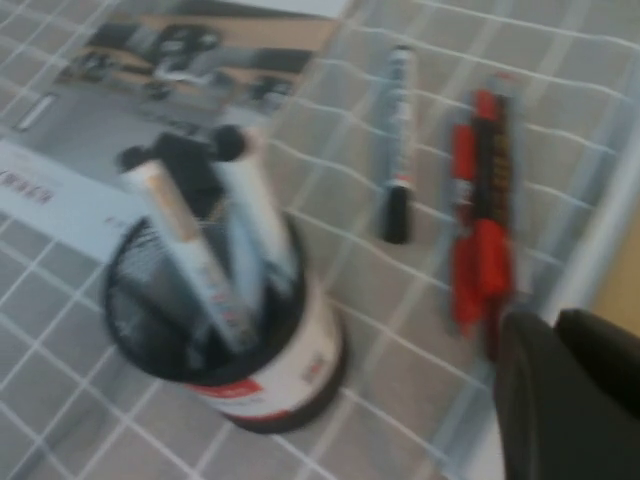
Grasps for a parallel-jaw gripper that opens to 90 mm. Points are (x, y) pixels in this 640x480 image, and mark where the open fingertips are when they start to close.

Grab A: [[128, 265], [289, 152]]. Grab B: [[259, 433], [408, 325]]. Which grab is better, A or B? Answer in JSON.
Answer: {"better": "A", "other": "slips"}

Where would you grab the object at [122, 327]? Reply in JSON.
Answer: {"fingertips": [[106, 206], [295, 199]]}

